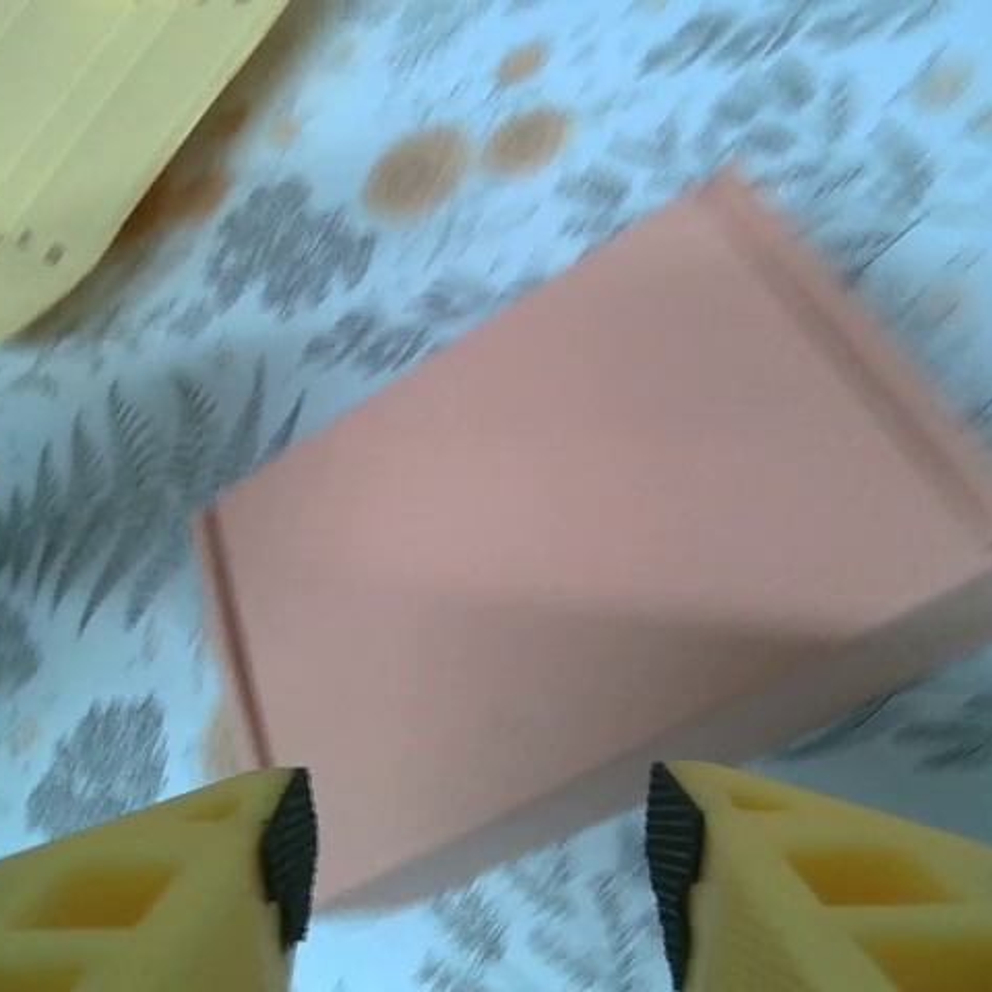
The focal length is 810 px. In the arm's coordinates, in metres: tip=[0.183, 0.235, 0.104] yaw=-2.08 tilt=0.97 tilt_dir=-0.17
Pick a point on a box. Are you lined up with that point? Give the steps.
Box: pixel (666, 517)
Going straight down, the gripper lands at: (678, 837)
Offset right in the picture ≈ 0.015 m
Offset up in the picture ≈ 0.053 m
Picture right, in the arm's axes = (cos(yaw), sin(yaw)) = (cos(-2.08), sin(-2.08)) = (-0.487, -0.873)
Picture up, in the arm's axes = (-sin(yaw), cos(yaw)) = (0.873, -0.487)
Move = offset right * picture right + offset up * picture up = 0.015 * (-0.487, -0.873) + 0.053 * (0.873, -0.487) = (0.039, -0.039) m
Goal = tip + move = (0.183, 0.235) + (0.039, -0.039) = (0.222, 0.196) m
Distance to move = sqrt(0.039^2 + (-0.039)^2) = 0.055 m
Lined up (within 0.02 m)? 0.055 >= 0.02, so no
